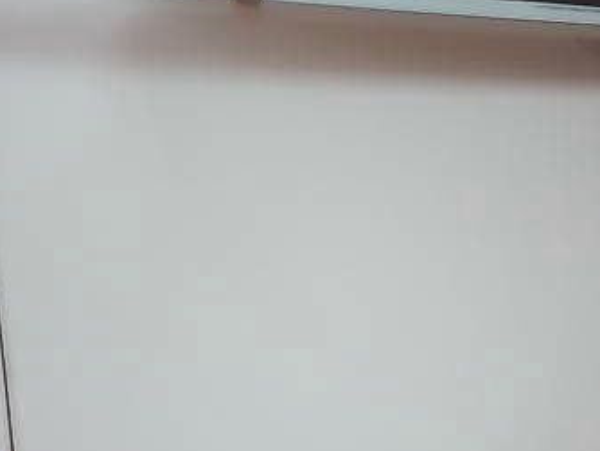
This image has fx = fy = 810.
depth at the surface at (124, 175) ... 41.7 cm.
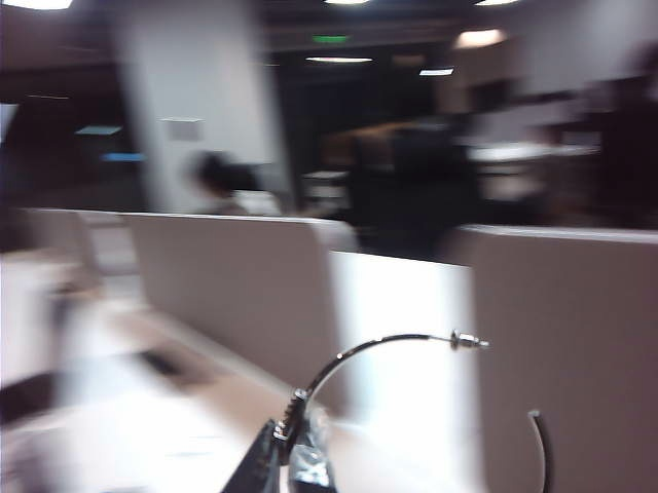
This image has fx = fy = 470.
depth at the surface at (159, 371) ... 107.7 cm.
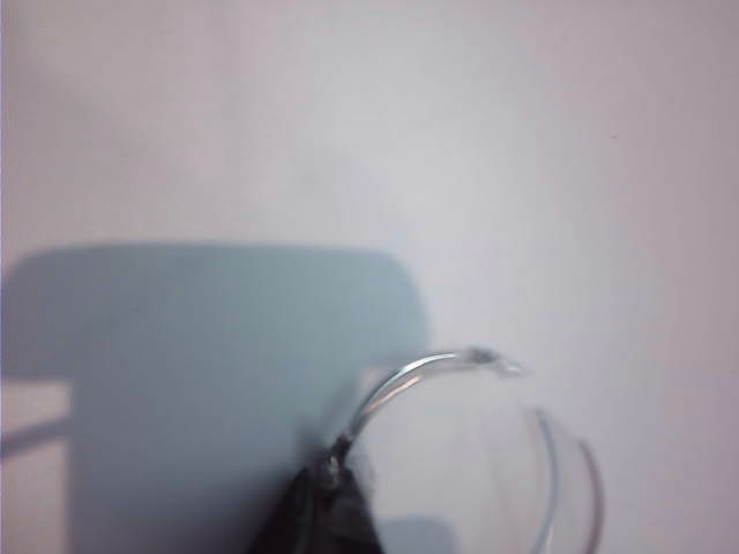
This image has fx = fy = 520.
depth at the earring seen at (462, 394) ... 10.8 cm.
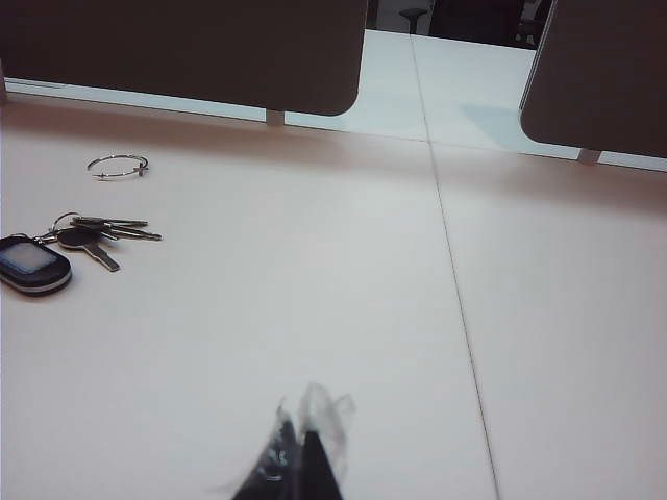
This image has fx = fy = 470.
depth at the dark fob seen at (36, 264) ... 32.4 cm.
